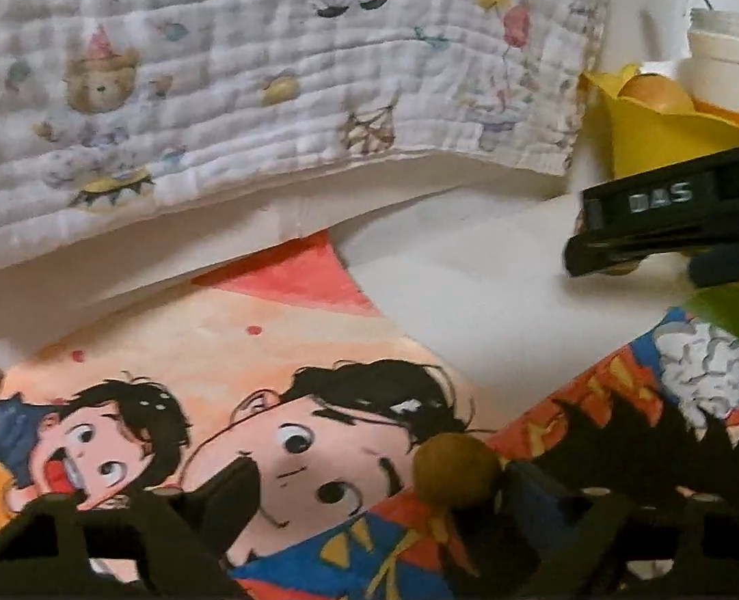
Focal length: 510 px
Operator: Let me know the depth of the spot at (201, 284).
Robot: about 25.8 centimetres
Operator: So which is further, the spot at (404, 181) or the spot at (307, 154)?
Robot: the spot at (404, 181)
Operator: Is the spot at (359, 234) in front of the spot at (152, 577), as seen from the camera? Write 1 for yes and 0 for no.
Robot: 0
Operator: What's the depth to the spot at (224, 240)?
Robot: about 23.9 centimetres
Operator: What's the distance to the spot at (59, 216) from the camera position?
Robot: about 16.8 centimetres
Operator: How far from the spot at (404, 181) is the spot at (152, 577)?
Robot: about 25.4 centimetres
